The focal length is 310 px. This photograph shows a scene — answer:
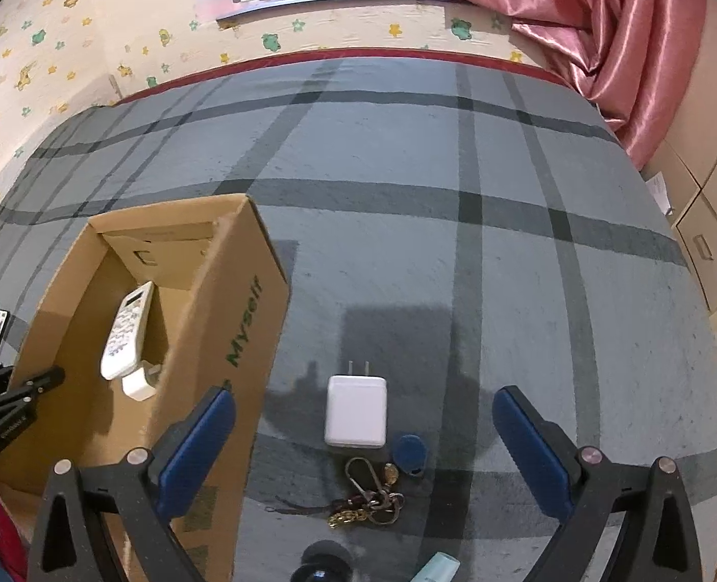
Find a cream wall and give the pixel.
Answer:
(116,11)

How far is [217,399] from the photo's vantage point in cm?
9.5

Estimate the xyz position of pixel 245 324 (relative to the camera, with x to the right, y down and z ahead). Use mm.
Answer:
(-77, 23, 203)

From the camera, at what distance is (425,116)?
461mm

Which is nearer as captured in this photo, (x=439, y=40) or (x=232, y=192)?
(x=232, y=192)

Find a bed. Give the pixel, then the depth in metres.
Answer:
[422, 261], 0.297 metres

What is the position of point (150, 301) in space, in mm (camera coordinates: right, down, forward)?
(-224, 10, 286)

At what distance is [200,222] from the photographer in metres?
0.22

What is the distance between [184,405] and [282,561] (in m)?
0.14

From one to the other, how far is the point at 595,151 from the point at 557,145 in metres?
0.08

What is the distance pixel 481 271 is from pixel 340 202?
176mm

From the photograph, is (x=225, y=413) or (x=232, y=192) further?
(x=232, y=192)

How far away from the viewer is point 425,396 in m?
0.23

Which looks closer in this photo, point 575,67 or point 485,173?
point 485,173

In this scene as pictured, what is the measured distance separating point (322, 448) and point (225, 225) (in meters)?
0.17

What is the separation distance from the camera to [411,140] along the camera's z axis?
0.42m

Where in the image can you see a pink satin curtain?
(600, 26)

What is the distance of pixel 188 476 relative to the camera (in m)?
0.07

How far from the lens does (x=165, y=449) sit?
0.222 ft

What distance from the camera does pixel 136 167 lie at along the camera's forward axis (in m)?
0.50
